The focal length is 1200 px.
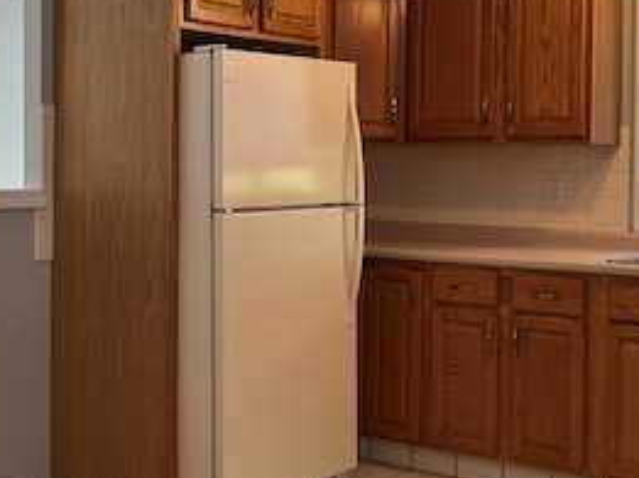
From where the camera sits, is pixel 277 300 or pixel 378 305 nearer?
pixel 277 300

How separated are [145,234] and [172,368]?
1.52ft

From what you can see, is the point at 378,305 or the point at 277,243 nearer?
the point at 277,243

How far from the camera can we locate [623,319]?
14.2 ft

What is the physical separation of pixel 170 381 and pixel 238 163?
0.77m

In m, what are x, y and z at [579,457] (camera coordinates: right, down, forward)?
(0.92, 0.78, 4.48)

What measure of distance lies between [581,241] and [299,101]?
1.47 metres

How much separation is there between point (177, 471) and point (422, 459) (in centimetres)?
124

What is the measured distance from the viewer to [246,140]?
401 cm

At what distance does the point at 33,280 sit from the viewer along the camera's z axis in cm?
428

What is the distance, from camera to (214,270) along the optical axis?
3.95 meters

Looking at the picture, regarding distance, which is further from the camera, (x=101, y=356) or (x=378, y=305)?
(x=378, y=305)

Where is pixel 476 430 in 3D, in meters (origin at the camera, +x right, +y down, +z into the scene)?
(0.59, 0.73, 4.73)

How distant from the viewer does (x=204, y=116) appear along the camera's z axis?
12.9ft

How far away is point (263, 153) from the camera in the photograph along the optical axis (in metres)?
4.08

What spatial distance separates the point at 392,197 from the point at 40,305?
1.94 m

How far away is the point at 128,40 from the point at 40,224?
75 centimetres

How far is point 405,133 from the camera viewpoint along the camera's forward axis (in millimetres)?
5184

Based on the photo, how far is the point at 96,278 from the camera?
13.8 feet

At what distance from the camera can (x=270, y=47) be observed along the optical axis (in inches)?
178

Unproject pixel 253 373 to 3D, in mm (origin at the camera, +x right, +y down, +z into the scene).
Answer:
(-227, 455, 4102)
